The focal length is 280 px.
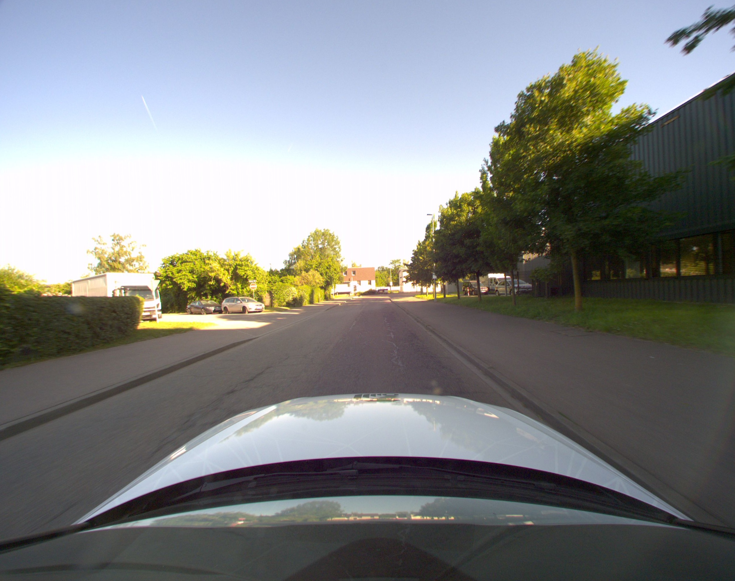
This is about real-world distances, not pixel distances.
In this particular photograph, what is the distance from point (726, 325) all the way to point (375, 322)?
10560 millimetres

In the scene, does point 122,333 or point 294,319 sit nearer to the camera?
point 122,333

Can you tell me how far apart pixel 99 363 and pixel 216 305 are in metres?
21.0

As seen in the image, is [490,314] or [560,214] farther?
[490,314]

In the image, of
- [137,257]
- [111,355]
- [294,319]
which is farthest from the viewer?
[137,257]

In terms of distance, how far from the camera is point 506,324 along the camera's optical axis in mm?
9985

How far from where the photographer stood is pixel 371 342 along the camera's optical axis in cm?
823

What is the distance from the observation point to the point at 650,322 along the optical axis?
7175 millimetres

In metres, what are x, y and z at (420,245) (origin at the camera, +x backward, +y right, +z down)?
(-34.61, 5.99, -5.34)

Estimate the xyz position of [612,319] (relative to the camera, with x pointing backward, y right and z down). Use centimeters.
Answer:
(-755, 659, 84)

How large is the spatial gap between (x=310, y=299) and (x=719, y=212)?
3091cm

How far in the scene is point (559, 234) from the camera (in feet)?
28.1

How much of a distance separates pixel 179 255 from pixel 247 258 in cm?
752

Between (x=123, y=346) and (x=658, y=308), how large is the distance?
18130 millimetres

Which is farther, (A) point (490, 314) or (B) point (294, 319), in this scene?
(B) point (294, 319)

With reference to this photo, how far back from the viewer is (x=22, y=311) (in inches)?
269

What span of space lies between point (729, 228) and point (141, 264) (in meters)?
61.6

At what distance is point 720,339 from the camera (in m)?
5.25

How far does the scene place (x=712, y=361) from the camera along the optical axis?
4.51 m

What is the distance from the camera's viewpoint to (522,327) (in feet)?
29.6

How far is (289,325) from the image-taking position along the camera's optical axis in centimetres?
1390

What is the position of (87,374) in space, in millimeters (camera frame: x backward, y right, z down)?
(-5728, -5947, 1769)

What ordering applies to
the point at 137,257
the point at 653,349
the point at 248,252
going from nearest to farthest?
the point at 653,349 → the point at 248,252 → the point at 137,257
